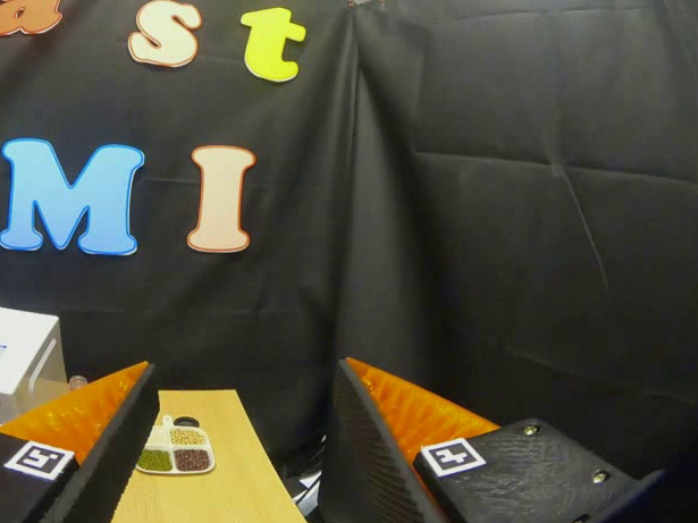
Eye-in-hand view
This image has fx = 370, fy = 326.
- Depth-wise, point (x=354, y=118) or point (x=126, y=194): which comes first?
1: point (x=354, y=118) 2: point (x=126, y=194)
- 2
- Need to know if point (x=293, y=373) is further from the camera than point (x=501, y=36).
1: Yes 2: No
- 1
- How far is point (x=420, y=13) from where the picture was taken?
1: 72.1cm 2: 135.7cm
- 1
